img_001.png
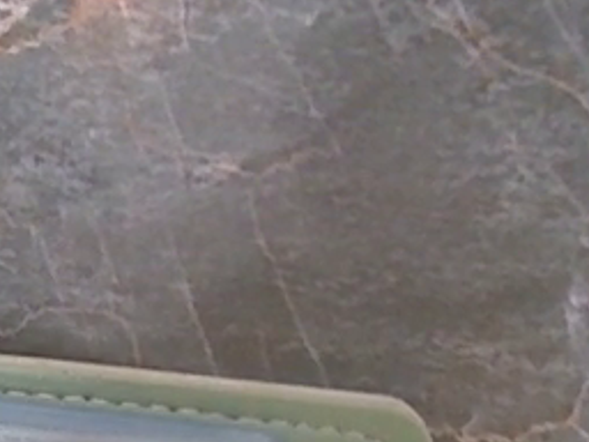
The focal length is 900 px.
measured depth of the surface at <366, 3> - 8.1 centimetres.
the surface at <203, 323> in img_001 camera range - 8.8 centimetres.
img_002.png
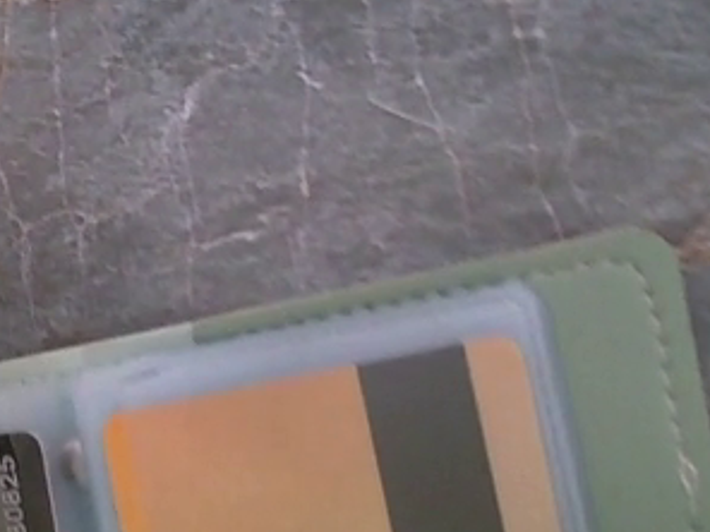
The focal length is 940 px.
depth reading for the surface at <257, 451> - 11.9 centimetres.
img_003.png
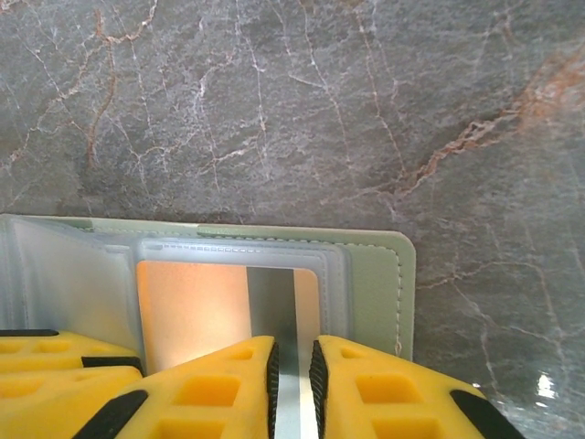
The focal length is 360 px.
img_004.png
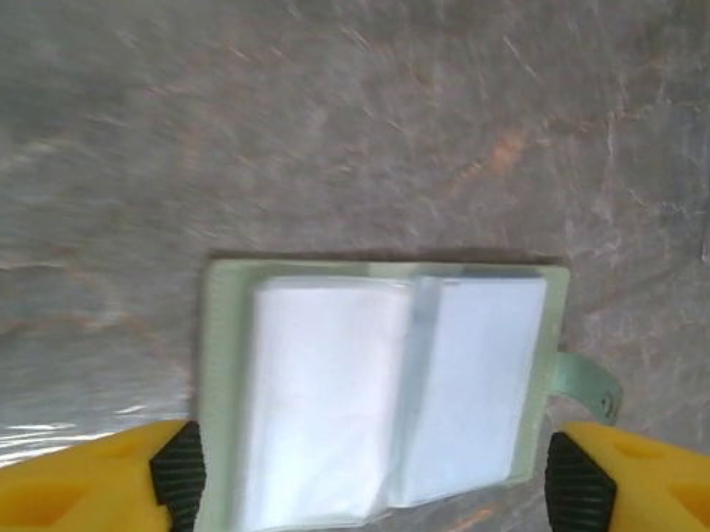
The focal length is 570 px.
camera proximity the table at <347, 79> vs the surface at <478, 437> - The table at <347, 79>.
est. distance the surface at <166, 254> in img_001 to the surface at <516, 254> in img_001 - 3.3 centimetres.
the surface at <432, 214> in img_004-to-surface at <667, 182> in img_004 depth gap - 5.7 centimetres.
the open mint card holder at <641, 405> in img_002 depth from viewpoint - 11.2 centimetres.
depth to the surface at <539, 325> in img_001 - 8.3 centimetres.
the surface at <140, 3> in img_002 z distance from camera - 13.0 centimetres.
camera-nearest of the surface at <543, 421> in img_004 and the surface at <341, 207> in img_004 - The surface at <341, 207> in img_004.
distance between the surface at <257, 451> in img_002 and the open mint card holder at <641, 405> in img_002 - 4.6 centimetres.
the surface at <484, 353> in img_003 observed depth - 8.2 centimetres.
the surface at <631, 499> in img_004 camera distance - 6.6 centimetres.
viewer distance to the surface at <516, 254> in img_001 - 8.3 centimetres.
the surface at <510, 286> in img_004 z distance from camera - 22.8 centimetres.
